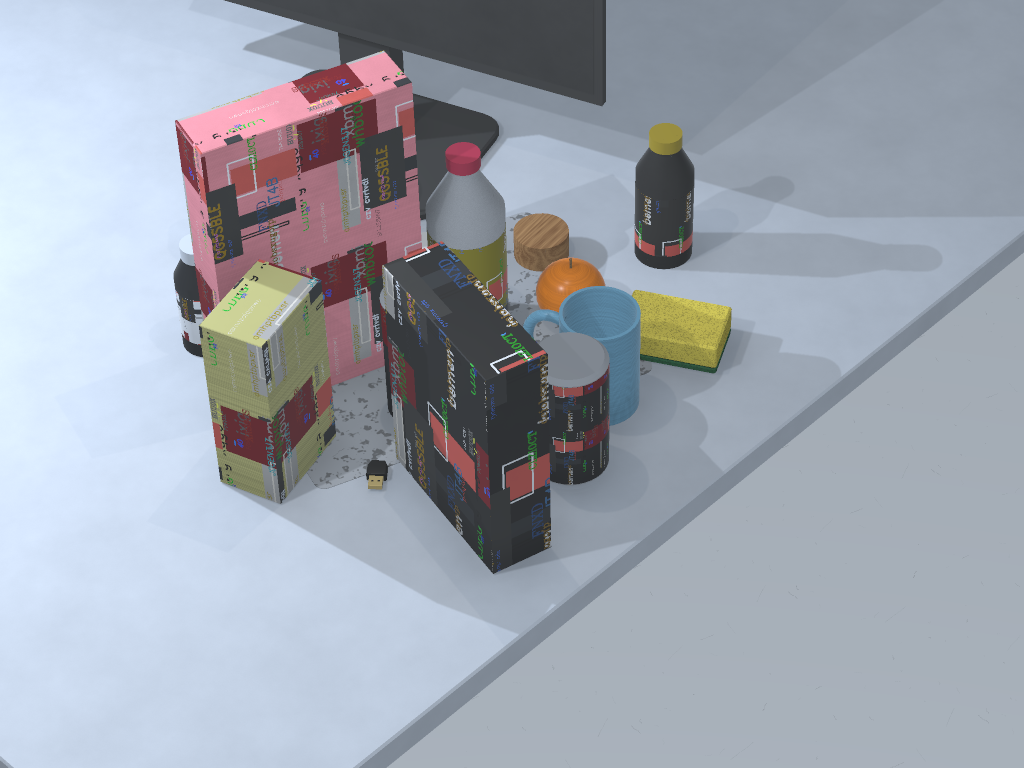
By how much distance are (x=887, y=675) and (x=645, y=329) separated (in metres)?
0.733

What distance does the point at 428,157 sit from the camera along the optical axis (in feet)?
8.288

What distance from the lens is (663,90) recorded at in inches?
102.84

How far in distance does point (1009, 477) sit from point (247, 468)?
1.203m

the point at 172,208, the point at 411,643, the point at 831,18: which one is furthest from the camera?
the point at 831,18

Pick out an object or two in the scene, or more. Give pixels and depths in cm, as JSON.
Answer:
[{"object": "box", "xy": [469, 405], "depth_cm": 204.0}, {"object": "cylinder", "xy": [540, 241], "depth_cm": 240.3}]

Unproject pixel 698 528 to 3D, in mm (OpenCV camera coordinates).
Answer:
(216, 167, 3036)

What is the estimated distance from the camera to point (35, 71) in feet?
8.725

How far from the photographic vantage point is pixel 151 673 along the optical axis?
2.072m

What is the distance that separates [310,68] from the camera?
2.652 metres

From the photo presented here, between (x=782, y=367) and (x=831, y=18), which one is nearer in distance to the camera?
(x=782, y=367)

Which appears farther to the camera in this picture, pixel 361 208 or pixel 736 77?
pixel 736 77

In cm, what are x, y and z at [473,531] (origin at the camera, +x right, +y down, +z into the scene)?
(-3.1, 12.0, 214.1)

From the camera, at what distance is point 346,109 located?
6.956ft

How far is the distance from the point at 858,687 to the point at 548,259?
0.722 metres

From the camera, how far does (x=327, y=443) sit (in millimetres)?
2250

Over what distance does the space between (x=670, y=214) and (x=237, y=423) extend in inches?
18.24

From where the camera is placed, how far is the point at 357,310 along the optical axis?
2.266m
